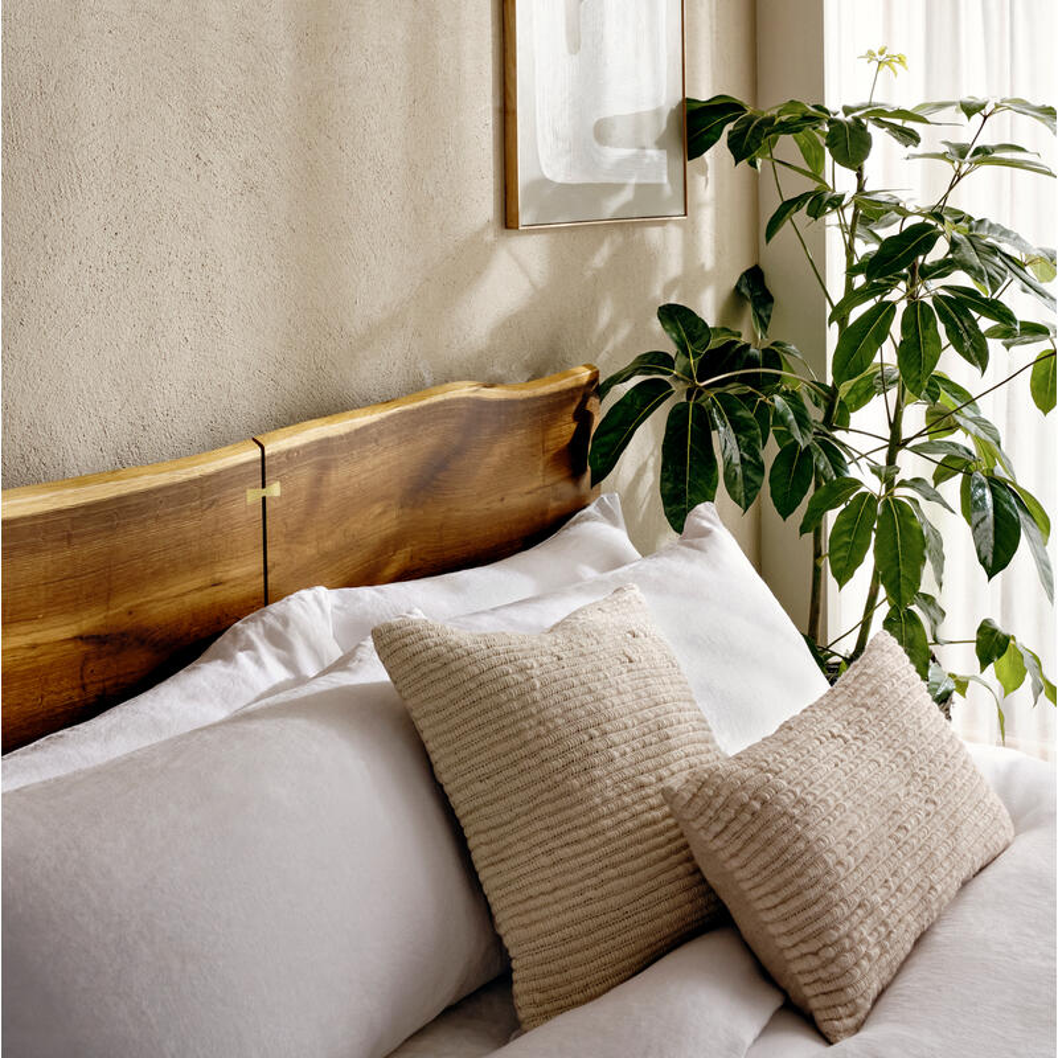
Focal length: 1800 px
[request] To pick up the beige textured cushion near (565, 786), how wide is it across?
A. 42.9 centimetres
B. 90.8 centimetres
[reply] A
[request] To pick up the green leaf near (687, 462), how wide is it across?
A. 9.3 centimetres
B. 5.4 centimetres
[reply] A
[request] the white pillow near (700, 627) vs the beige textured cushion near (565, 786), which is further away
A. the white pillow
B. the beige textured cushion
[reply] A
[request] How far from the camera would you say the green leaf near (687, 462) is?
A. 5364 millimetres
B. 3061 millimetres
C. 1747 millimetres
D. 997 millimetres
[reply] B
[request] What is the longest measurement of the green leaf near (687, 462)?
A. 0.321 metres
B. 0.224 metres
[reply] B
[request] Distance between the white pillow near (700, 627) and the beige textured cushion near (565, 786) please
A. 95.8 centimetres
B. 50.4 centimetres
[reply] B
